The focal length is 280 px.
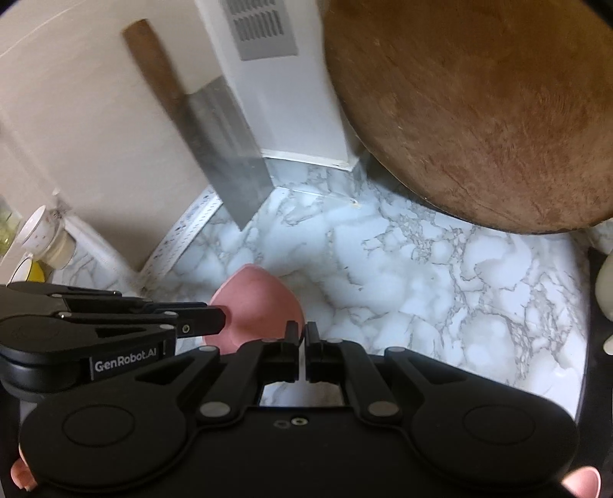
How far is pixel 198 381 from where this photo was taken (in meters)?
0.07

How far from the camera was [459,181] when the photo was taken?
0.883ft

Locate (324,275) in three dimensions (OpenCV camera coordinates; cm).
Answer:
(2.7, 1.6, 32.3)

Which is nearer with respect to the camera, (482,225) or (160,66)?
(160,66)

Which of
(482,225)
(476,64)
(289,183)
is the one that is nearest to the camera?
(476,64)

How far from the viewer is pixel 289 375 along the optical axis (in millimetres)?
99

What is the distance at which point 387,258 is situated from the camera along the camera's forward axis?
0.32 meters

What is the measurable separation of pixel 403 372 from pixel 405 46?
0.770 feet

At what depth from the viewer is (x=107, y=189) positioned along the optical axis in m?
0.23

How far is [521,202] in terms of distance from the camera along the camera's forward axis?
0.24 m

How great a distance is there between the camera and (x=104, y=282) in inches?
16.06

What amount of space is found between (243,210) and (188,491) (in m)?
0.37

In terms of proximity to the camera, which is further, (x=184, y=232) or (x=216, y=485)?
(x=184, y=232)

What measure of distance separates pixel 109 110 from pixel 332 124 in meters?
0.24

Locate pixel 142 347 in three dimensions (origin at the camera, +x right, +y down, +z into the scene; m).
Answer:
(-0.064, 0.035, 0.100)

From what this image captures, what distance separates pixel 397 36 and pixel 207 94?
0.21m

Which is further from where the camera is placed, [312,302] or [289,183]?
[289,183]

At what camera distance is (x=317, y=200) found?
0.39 m

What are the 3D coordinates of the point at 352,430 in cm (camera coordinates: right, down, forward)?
(1.1, 3.6, 5.2)

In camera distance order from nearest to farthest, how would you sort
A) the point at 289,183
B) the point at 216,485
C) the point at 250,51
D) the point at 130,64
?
the point at 216,485 < the point at 130,64 < the point at 250,51 < the point at 289,183

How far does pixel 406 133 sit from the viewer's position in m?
0.25

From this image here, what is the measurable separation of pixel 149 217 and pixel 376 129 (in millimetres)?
260

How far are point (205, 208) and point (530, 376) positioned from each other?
42.5cm
